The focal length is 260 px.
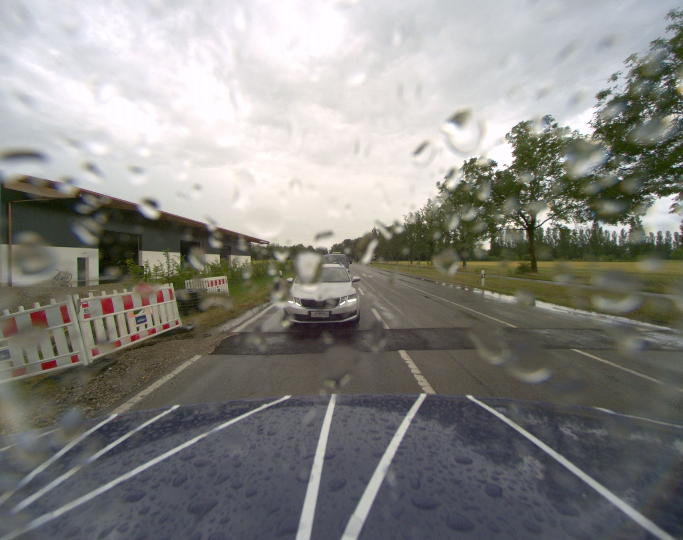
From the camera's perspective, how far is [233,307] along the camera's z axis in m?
9.87

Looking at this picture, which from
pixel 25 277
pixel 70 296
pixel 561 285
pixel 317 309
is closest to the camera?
pixel 317 309

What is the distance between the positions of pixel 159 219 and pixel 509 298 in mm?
39872

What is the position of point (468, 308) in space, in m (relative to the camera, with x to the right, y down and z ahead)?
(4.03, 1.23, 8.57)

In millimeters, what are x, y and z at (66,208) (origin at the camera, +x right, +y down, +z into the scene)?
(-24156, -5398, 22368)

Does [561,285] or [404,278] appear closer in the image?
[561,285]

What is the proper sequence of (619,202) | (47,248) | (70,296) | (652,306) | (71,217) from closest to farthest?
(652,306), (70,296), (619,202), (47,248), (71,217)

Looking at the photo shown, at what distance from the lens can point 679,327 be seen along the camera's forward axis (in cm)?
672

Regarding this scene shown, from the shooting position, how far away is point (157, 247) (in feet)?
112

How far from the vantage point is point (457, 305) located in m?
9.21

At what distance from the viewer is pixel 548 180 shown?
21.3 m

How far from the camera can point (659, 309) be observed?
8940 mm

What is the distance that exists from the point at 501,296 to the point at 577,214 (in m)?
6.60

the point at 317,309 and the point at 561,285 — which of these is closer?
the point at 317,309

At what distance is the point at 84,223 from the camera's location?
942 inches

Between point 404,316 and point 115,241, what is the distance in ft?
219

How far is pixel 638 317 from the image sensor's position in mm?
7880

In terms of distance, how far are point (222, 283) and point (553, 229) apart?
92.1ft

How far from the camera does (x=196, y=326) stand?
22.2 feet

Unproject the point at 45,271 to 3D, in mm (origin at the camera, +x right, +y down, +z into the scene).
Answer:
(-24099, 133, 20757)

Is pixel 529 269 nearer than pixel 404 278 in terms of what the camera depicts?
No

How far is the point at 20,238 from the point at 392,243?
2732 inches

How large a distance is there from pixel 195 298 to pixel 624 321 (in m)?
12.8
